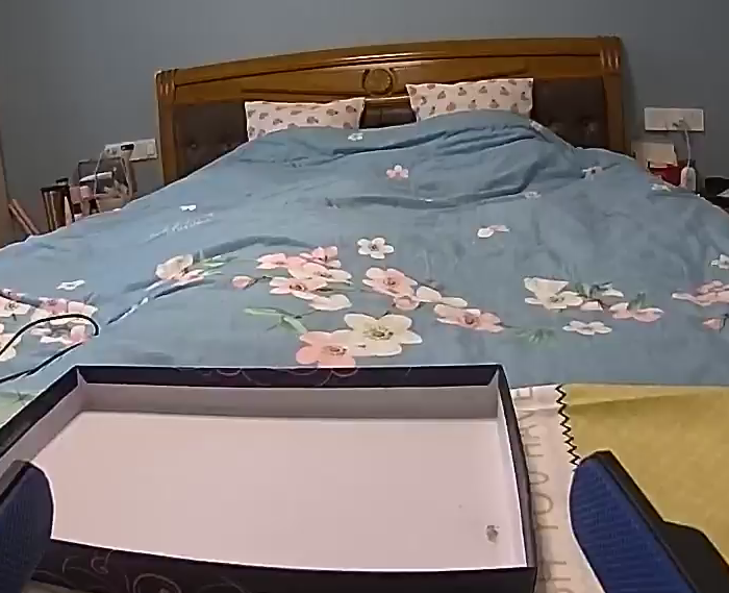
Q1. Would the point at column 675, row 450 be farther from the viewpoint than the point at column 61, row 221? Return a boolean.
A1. false

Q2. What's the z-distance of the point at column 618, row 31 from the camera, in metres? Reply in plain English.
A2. Estimated at 2.14m.

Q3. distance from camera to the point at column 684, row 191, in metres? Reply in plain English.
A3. Looks like 1.42m.

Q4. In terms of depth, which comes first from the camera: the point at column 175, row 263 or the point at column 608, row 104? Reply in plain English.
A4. Closer: the point at column 175, row 263

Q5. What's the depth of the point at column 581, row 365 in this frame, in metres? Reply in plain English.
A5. Roughly 0.63m from the viewpoint.

